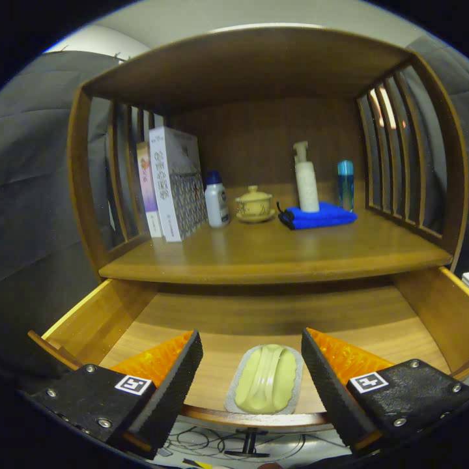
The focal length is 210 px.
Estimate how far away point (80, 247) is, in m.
0.69
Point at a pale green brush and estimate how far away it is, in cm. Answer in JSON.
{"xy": [265, 380], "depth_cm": 17.1}
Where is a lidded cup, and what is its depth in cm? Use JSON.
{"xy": [255, 203], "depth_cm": 43.3}
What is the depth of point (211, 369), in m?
0.22
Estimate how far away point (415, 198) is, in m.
0.28
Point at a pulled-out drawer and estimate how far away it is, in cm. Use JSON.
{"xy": [276, 312], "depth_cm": 32.2}
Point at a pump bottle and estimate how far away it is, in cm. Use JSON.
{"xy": [306, 178], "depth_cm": 43.7}
